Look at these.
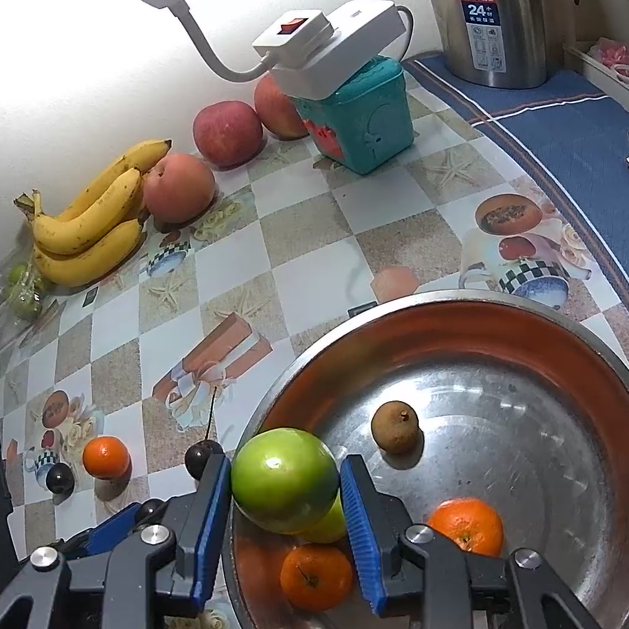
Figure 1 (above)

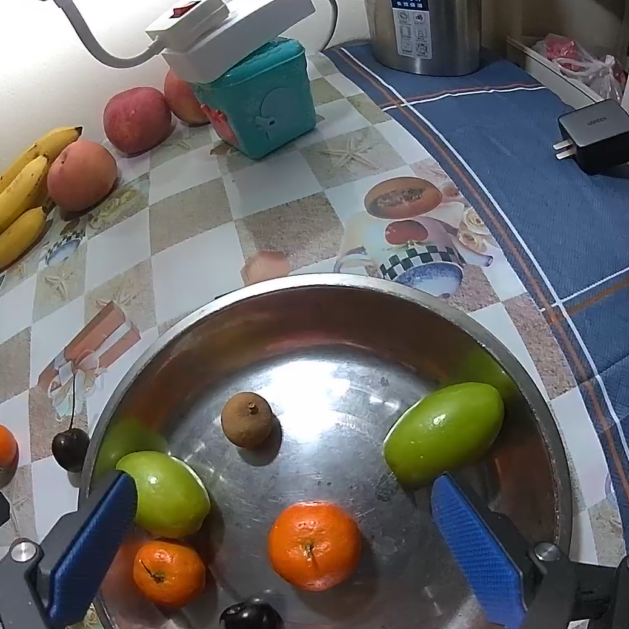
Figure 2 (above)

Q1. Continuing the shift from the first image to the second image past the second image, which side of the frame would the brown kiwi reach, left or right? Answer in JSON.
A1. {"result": "left"}

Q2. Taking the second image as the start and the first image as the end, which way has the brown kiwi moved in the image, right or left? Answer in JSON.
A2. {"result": "right"}

